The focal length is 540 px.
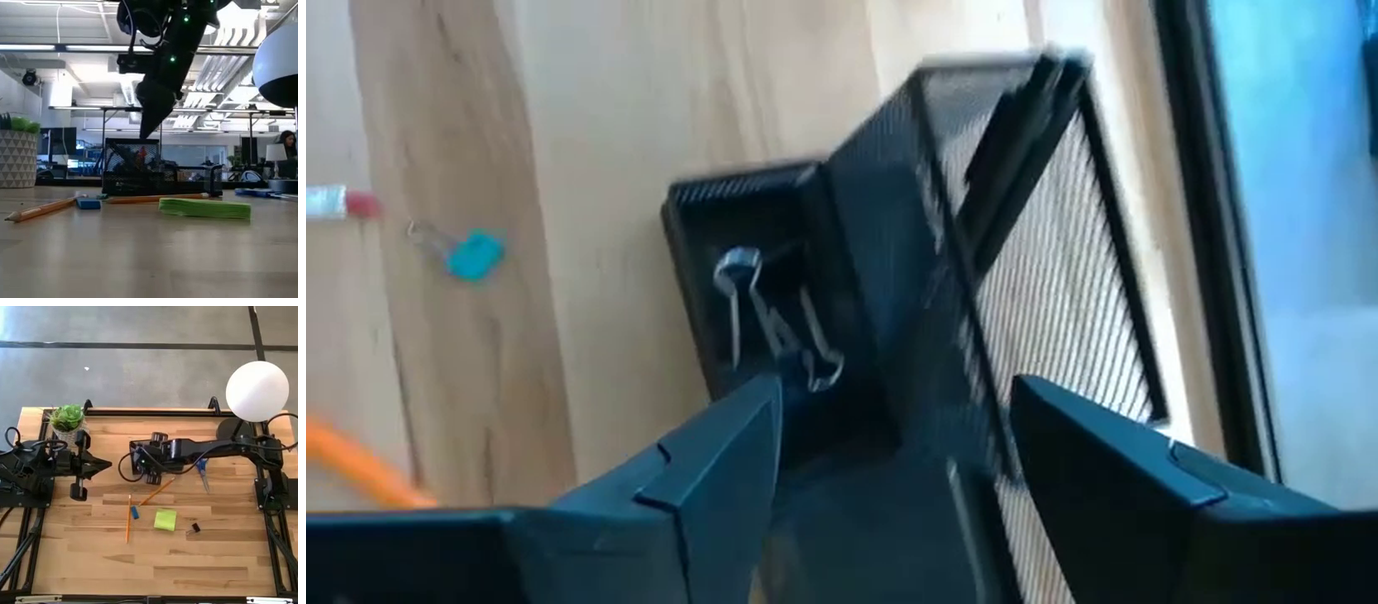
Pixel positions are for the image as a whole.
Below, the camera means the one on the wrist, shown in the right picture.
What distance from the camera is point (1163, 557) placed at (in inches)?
2.48

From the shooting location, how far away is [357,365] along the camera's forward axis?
15.6cm

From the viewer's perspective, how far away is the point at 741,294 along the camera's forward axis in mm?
184

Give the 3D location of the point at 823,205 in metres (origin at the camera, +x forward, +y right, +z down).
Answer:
(0.184, -0.010, -0.033)

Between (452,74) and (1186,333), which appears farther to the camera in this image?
(1186,333)

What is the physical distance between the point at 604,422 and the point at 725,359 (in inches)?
1.75

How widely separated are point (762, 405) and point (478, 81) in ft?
0.525

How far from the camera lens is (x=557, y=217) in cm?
17.9

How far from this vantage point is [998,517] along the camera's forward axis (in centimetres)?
23.7

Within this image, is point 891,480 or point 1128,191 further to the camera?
point 1128,191

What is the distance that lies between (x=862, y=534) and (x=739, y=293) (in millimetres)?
106

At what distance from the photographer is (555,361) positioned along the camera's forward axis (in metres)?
0.176

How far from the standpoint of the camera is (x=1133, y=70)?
0.966 ft

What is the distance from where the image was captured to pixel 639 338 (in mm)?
187

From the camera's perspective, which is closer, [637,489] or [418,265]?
[637,489]

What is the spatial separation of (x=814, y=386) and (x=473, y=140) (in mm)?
137

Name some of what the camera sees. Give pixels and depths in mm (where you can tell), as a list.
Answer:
- binder clip (767,319): 190 mm
- single black mesh organizer (977,266)

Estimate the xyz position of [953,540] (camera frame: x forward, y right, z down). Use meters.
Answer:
(0.227, 0.042, 0.099)
